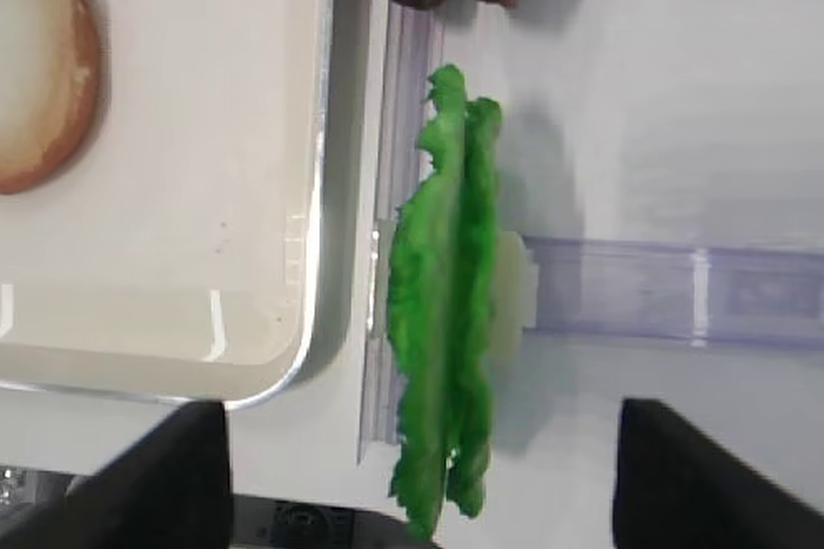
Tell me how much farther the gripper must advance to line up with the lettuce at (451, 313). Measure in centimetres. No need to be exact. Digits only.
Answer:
6
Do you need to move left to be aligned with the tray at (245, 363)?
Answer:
Yes.
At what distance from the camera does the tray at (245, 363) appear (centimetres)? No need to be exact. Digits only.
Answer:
30
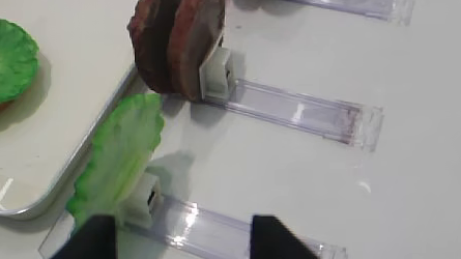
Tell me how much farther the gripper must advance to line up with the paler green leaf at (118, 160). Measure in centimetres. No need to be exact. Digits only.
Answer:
17
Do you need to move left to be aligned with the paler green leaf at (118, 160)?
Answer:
Yes.
